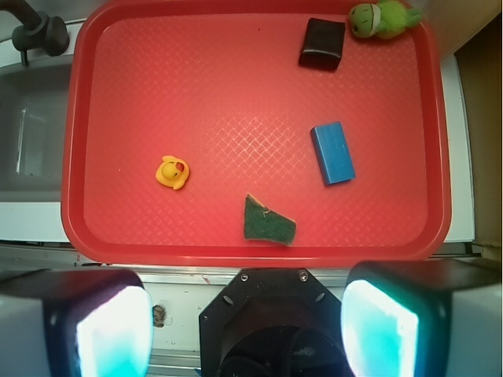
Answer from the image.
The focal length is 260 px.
Please estimate how far the tray at 78,118 lies from the green plush at 381,18. Use inches.
Answer: ~13.4 inches.
What's the depth of the sponge in this frame (inches)?
Answer: ~9.5 inches.
Determine whether the blue block at 332,153 is narrower than 3 inches.
Answer: Yes.
